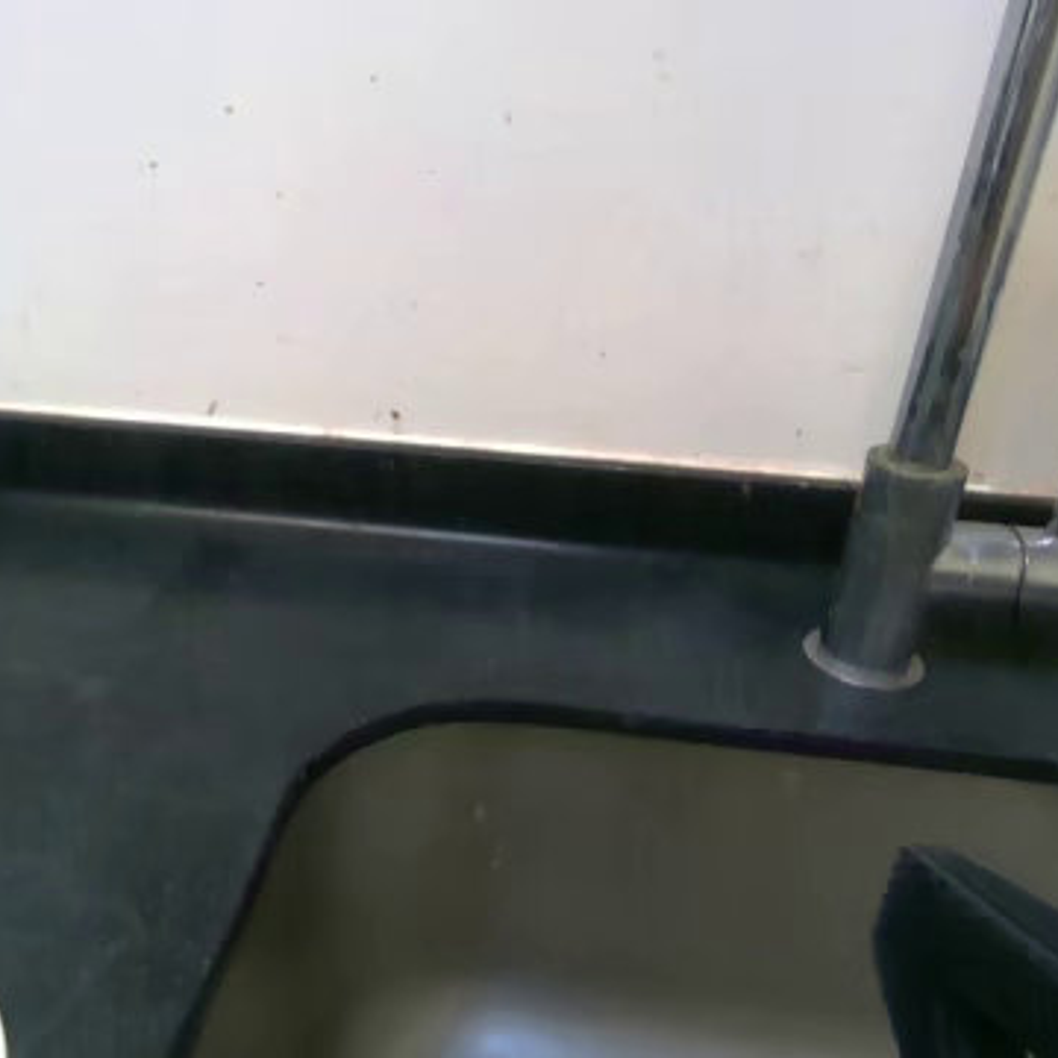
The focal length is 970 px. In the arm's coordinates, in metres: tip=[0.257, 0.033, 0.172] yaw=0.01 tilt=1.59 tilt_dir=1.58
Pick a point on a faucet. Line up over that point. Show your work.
Faucet: at (962, 354)
Spot straight below the gripper: below the picture
Offset right in the picture ≈ 0.192 m
Offset up in the picture ≈ 0.267 m
Picture right, in the arm's axes = (cos(yaw), sin(yaw)) = (cos(0.01), sin(0.01)) = (1.000, 0.010)
Picture up, in the arm's axes = (-sin(yaw), cos(yaw)) = (-0.010, 1.000)
Move = offset right × picture right + offset up × picture up = 0.192 × (1.000, 0.010) + 0.267 × (-0.010, 1.000) = (0.189, 0.269) m
Target = tip + move = (0.257, 0.033) + (0.189, 0.269) = (0.446, 0.302) m
Distance to move = √(0.189² + 0.269²) = 0.329 m
Lined up before the move (within 0.02 m)? 0.329 ≥ 0.02, so no
